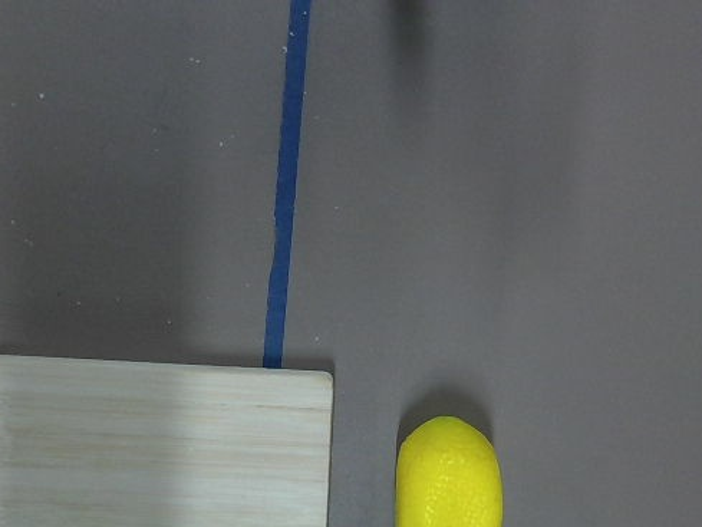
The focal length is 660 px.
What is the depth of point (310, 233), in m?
0.341
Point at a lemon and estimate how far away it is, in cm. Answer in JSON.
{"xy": [450, 484], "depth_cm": 31.4}
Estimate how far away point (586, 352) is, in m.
0.350
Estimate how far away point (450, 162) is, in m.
0.337
